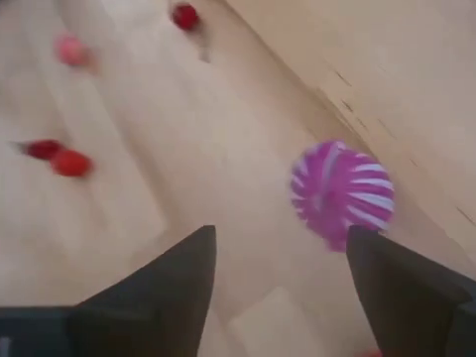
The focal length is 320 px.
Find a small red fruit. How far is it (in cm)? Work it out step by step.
Position in the image: (70, 163)
Edges: (51, 162), (91, 162)
Size in pixels = 91 − 51 = 40 px
True size ≈ 3.2 cm
Distance from the camera = focal length × true size ÷ size in pixels = 320 × 3.2 ÷ 40 = 25.6 cm
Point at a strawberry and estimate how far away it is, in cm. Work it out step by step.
Position in the image: (42, 149)
Edges: (22, 151), (63, 147)
Size in pixels = √((63 − 22)² + (151 − 147)²) = 41 px
True size ≈ 3.5 cm
Distance from the camera = focal length × true size ÷ size in pixels = 320 × 3.5 ÷ 41 = 27.3 cm
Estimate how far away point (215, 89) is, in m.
0.251
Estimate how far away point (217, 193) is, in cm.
22.7
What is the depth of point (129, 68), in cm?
29.1
